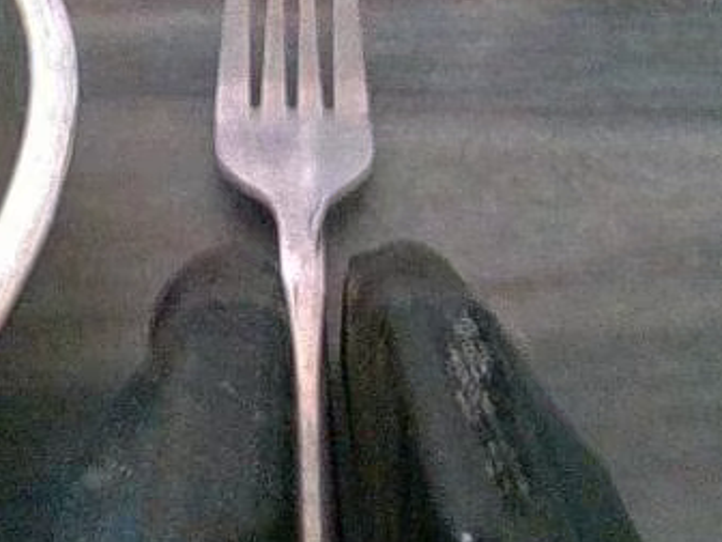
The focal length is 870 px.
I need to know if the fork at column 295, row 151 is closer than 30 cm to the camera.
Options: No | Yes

Yes

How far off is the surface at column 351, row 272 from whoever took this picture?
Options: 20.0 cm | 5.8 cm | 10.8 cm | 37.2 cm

10.8 cm

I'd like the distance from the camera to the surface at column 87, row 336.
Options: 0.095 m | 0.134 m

0.095 m

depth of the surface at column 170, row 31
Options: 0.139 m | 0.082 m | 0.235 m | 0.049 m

0.139 m

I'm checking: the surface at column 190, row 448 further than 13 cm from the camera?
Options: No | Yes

No

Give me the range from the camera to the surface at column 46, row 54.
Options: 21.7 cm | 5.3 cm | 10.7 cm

10.7 cm

